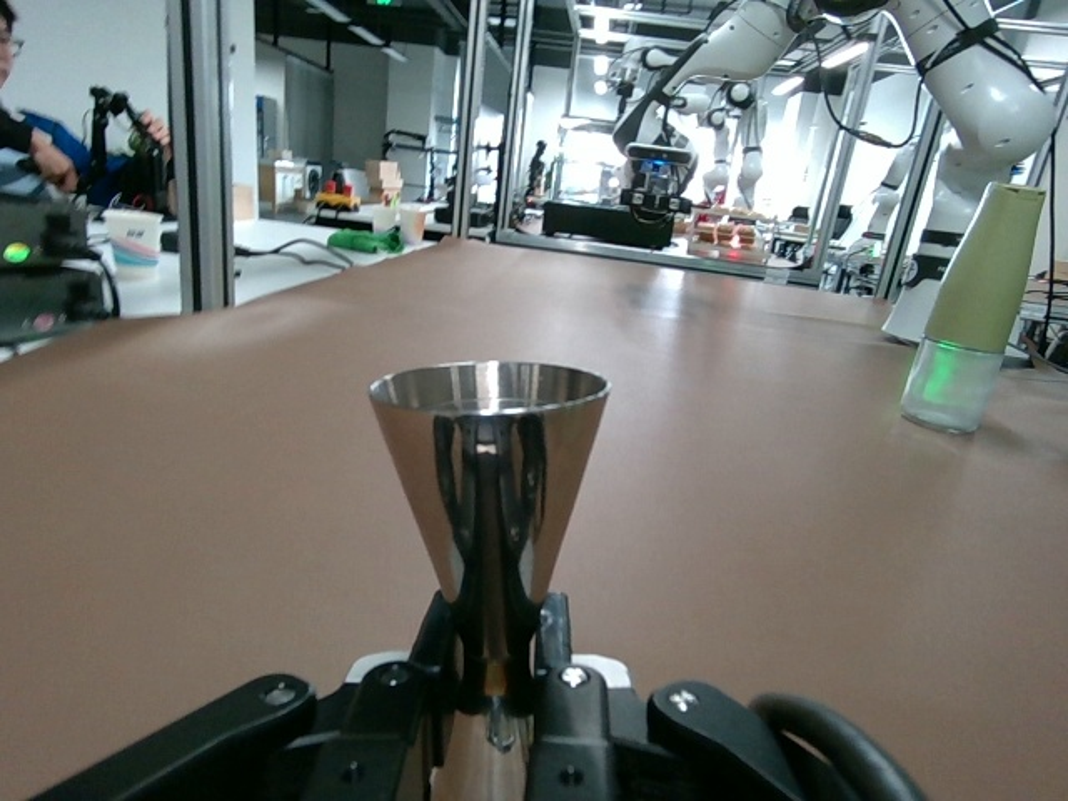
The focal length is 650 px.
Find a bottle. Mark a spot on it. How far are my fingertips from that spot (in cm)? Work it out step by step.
Where the fingertips would meet: at (498, 652), depth ≈ 16.4 cm
Bottle: at (973, 309), depth ≈ 60.2 cm
Forward = object depth - fingertip depth = 60.2 - 16.4 = 43.8 cm
Right of the fingertips ≈ 41.8 cm
Down from the fingertips ≈ -15.5 cm
Straight-line distance = √(forward² + right² + down²) = √(43.8² + 41.8² + (-15.5)²) = 62.5 cm
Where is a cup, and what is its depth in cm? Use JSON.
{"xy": [489, 478], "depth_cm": 11.0}
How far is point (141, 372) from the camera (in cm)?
51.2
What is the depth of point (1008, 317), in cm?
59.7
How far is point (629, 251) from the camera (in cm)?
233.1
